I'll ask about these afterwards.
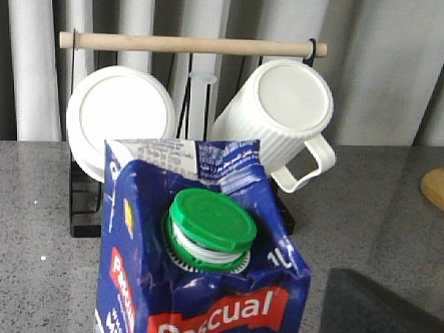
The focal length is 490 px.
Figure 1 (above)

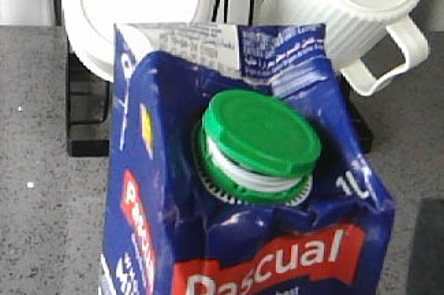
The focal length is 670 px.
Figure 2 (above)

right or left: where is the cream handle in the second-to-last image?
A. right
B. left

A

